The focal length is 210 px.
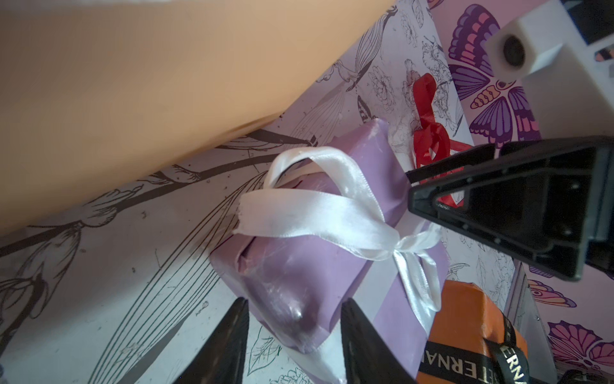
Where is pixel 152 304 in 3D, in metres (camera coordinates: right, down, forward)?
(-0.087, 0.066, 0.129)

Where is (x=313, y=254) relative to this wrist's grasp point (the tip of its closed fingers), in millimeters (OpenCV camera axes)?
(8, -22, 3)

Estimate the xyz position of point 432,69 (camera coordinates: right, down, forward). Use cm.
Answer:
(27.0, -22.1, 42.6)

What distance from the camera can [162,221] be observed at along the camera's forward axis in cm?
13.9

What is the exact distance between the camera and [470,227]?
0.432ft

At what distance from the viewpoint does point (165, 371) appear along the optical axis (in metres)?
0.128

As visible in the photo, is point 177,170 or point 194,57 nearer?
point 194,57

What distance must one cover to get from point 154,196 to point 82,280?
5.3cm

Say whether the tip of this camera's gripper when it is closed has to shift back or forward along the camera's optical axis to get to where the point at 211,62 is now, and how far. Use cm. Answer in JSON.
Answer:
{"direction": "back", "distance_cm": 3.9}

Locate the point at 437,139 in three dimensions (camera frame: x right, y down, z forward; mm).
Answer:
(217, -71, 332)

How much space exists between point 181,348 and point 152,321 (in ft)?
0.079

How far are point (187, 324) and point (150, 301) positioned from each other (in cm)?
2.7

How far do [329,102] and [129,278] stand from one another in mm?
227

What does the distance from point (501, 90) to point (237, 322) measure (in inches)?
25.18

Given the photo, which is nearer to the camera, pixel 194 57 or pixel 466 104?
pixel 194 57

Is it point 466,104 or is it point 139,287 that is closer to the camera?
point 139,287

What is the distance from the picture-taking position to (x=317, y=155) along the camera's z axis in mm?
109

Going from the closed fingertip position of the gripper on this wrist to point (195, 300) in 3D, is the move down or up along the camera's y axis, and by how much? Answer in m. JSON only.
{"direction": "down", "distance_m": 0.019}

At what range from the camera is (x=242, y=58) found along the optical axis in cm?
6.3

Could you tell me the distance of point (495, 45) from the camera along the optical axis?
0.475 ft

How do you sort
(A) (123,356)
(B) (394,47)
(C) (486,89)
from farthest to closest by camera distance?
(C) (486,89)
(B) (394,47)
(A) (123,356)

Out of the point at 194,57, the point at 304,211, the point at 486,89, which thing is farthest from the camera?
the point at 486,89

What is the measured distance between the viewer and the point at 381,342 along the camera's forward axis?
0.230 feet

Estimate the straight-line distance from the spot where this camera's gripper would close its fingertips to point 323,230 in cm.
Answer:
3.5

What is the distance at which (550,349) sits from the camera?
536mm

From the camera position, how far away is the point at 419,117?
1.180 feet

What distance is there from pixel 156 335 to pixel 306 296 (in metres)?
0.102
